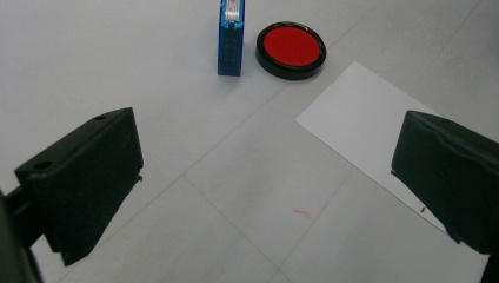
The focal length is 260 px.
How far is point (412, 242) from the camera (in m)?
0.181
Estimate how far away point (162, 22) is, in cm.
26.2
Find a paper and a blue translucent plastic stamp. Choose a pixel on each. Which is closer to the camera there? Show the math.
Paper: at (352, 117), depth ≈ 22.9 cm
Blue translucent plastic stamp: at (231, 32), depth ≈ 19.8 cm
Comparison: 19.8 < 22.9
Answer: blue translucent plastic stamp
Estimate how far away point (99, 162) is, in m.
0.069
